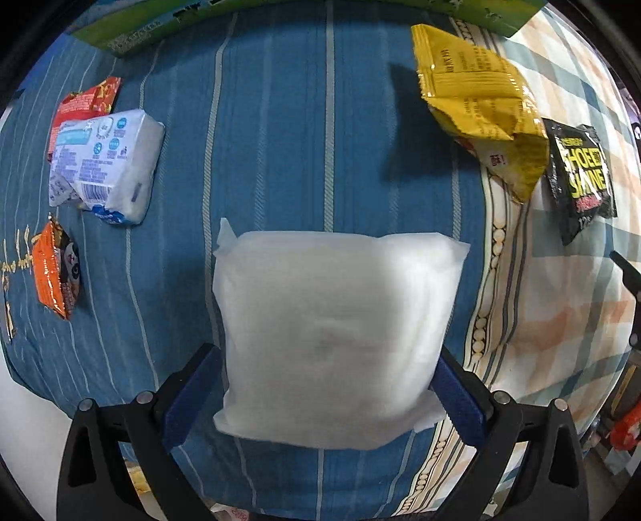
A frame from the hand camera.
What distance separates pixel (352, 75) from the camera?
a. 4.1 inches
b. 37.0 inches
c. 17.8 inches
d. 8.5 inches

a

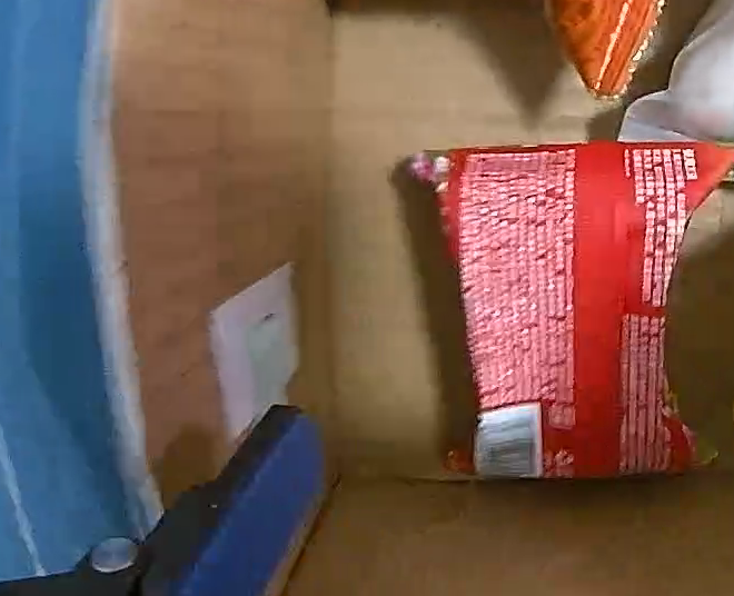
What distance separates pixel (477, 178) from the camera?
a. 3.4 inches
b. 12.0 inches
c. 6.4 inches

c

